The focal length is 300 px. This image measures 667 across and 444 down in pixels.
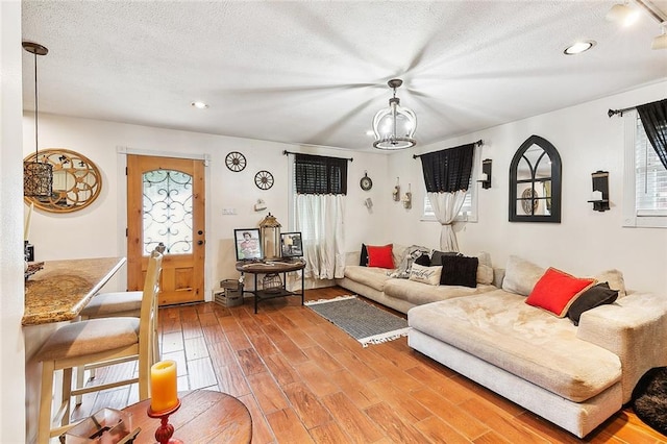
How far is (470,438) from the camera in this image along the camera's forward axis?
6.10ft

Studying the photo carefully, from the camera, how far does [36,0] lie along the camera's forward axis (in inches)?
66.7

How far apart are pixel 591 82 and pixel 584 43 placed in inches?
34.7

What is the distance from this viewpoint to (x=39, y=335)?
1.60 metres

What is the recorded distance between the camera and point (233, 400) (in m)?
1.28

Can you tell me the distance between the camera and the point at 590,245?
3154 mm

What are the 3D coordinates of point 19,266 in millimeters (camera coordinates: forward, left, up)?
(1080, 1123, -158)

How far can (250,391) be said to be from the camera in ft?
7.68

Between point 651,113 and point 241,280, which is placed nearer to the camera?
point 651,113

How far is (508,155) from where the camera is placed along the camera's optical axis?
154 inches

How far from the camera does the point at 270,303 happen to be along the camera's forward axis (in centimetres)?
453

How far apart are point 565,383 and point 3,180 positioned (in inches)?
109

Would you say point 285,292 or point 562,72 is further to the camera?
point 285,292

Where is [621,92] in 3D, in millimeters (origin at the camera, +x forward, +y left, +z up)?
(2914, -2778, 1251)

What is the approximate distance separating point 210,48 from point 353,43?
1036 mm

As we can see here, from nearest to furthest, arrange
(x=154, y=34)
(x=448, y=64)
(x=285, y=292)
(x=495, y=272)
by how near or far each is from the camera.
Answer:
1. (x=154, y=34)
2. (x=448, y=64)
3. (x=495, y=272)
4. (x=285, y=292)

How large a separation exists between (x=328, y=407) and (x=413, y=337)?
45.8 inches

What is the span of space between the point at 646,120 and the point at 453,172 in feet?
6.81

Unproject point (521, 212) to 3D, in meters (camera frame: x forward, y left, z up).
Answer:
(3.78, -2.35, 0.12)

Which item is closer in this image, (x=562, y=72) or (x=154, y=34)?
(x=154, y=34)

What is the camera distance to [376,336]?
3344 mm

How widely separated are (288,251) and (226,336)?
5.70 feet

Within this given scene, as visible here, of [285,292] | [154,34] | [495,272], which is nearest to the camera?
[154,34]
